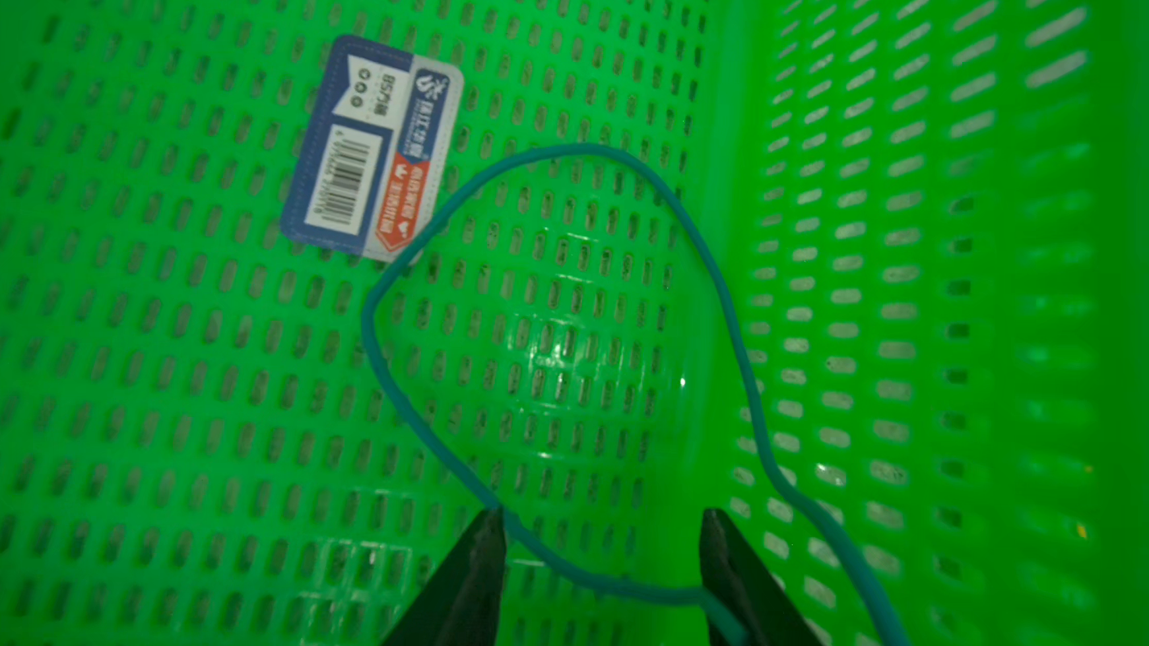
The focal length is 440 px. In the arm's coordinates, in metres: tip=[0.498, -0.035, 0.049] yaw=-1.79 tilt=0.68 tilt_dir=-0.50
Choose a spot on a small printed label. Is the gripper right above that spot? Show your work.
Small printed label: pixel (360, 203)
Going straight down, the gripper lands at: (564, 458)
Offset right in the picture ≈ -0.069 m
Offset up in the picture ≈ 0.079 m
Picture right, in the arm's axes = (cos(yaw), sin(yaw)) = (cos(-1.79), sin(-1.79)) = (-0.217, -0.976)
Picture up, in the arm's axes = (-sin(yaw), cos(yaw)) = (0.976, -0.217)
Move = offset right × picture right + offset up × picture up = -0.069 × (-0.217, -0.976) + 0.079 × (0.976, -0.217) = (0.092, 0.050) m
Goal = tip + move = (0.498, -0.035) + (0.092, 0.050) = (0.590, 0.015) m
Length of the move = √(0.092² + 0.050²) = 0.105 m
Lined up (within 0.02 m)? 0.105 ≥ 0.02, so no
